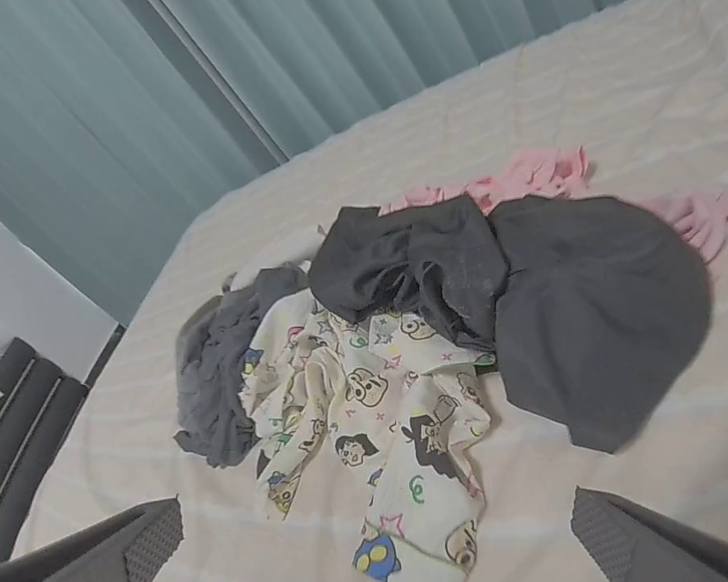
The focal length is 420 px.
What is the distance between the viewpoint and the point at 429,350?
1.139ft

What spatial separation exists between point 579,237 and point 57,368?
8.509ft

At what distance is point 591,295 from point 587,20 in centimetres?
88.1

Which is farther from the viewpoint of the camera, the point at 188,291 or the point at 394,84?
the point at 394,84

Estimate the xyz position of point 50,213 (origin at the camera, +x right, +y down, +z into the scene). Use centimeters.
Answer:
(-161.9, -40.2, 183.7)

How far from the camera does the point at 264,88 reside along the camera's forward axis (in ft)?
4.41

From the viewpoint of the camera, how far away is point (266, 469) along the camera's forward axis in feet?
1.35

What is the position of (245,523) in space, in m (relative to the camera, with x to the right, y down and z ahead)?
(-0.128, 0.250, 0.406)

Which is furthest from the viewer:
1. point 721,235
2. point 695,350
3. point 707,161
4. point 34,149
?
point 34,149

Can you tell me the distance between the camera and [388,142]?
893mm

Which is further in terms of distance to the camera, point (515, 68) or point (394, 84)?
point (394, 84)

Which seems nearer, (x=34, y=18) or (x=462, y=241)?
(x=462, y=241)

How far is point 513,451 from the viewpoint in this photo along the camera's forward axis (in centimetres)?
31.1

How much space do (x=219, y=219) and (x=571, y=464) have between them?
1.20 metres

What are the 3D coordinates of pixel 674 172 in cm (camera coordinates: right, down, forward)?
(34.3, -13.2, 38.8)

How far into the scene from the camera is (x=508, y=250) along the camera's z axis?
0.32 m

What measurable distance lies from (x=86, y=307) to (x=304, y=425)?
244.5 centimetres

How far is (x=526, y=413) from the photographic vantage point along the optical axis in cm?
32.6

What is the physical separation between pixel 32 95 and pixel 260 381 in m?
1.85

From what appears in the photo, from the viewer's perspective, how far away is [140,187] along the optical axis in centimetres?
169.9

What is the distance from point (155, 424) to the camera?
65.2 centimetres

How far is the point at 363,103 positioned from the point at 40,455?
7.486 ft

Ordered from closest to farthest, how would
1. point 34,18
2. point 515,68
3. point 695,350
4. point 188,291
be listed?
point 695,350
point 515,68
point 188,291
point 34,18
